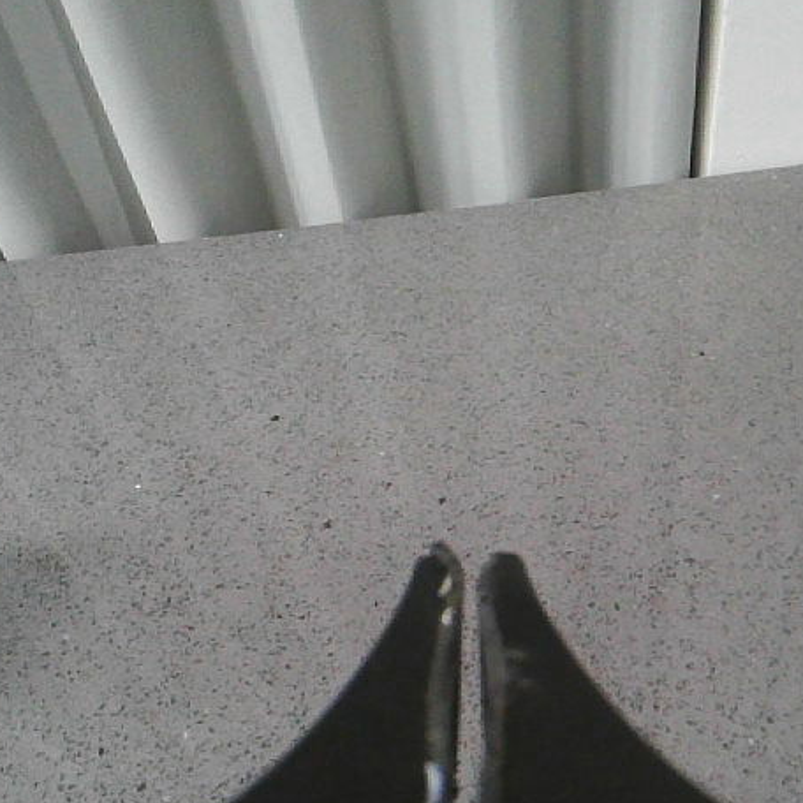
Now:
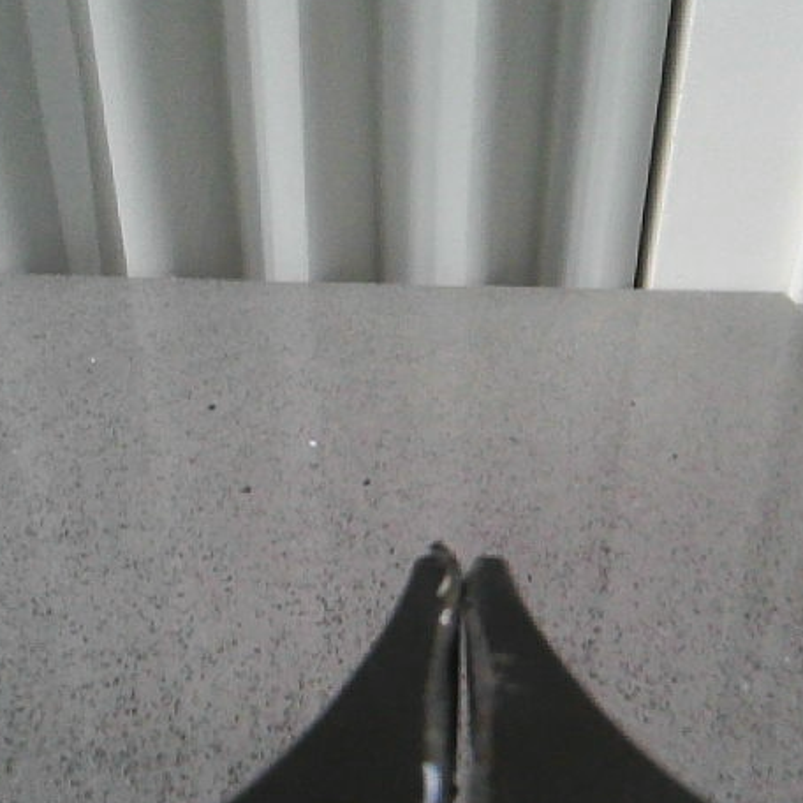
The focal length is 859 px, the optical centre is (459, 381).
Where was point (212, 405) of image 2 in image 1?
[275, 414]
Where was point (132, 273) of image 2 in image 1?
[163, 239]
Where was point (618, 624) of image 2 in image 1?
[713, 653]
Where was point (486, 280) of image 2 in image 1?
[529, 192]
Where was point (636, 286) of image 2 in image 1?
[692, 174]
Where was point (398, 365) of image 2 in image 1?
[452, 330]
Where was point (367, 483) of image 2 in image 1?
[443, 498]
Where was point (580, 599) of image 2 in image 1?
[672, 625]
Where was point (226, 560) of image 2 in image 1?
[324, 616]
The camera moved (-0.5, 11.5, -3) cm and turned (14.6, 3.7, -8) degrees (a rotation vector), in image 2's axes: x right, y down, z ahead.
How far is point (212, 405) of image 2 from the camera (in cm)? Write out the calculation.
In image 1: (275, 414)
Lens distortion: small
With the camera's turn undone = (275, 414) rotated by (-14.6, -3.7, 8) degrees = (188, 610)
Shift in y = 610 - 405 = 205 px
Pixels from centre = 610 - 381 = 229 px
Depth = (focal length * move down - pixels from centre * move ahead) / shift = (859 * 11.5 - 229 * (-3)) / 205 = (9878.5 - (-687)) / 205 = 10565.5 / 205 = 51.5 cm
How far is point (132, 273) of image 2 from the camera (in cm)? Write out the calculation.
In image 1: (163, 239)
Lens distortion: small
With the camera's turn undone = (163, 239) rotated by (-14.6, -3.7, 8) degrees = (112, 414)
Shift in y = 414 - 273 = 141 px
Pixels from centre = 414 - 381 = 33 px
Depth = (focal length * move down - pixels from centre * move ahead) / shift = (859 * 11.5 - 33 * (-3)) / 141 = (9878.5 - (-99)) / 141 = 9977.5 / 141 = 70.8 cm
